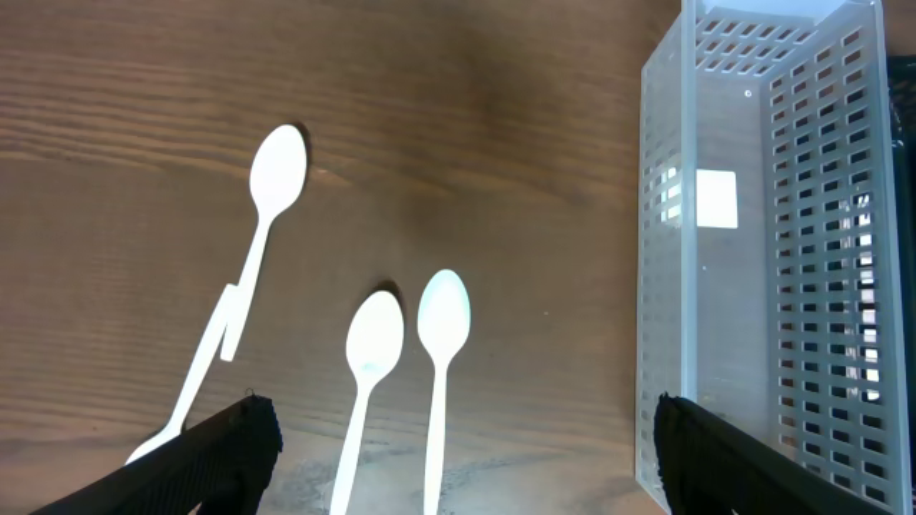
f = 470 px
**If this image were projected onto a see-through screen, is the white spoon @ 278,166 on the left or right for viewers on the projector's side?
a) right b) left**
b

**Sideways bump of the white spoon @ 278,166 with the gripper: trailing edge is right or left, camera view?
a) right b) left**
a

